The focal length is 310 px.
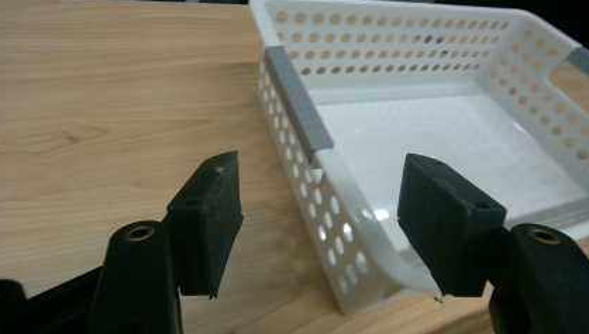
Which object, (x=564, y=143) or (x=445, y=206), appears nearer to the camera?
(x=445, y=206)

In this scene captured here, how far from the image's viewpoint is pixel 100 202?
0.594ft

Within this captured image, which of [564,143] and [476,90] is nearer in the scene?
[564,143]

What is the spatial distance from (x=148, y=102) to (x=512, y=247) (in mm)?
248

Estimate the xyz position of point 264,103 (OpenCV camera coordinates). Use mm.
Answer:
(-24, -51, 243)

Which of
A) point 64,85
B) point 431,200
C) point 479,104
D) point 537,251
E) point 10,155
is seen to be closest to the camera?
point 537,251

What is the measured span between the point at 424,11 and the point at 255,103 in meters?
0.17

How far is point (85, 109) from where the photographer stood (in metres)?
0.22

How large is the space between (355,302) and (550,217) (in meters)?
0.20

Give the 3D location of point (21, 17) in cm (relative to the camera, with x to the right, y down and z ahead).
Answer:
(-24.8, -13.6, 27.3)

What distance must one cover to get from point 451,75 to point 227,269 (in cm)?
30.9

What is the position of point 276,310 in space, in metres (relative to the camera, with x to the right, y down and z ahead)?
(-0.009, 0.077, 0.163)

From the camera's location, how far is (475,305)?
0.615ft

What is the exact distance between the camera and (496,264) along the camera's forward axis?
0.07 m

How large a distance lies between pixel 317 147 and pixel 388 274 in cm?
6.2

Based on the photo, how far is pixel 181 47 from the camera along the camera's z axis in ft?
0.96

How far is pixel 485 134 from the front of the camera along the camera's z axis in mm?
301

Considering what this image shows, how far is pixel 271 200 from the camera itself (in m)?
0.20

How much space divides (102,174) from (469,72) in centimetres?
36.7

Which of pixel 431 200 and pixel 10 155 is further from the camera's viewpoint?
pixel 10 155

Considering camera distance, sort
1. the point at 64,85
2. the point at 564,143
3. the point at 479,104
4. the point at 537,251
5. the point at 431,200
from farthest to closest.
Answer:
1. the point at 479,104
2. the point at 564,143
3. the point at 64,85
4. the point at 431,200
5. the point at 537,251

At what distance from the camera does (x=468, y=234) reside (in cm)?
7.3

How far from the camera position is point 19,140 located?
0.643ft
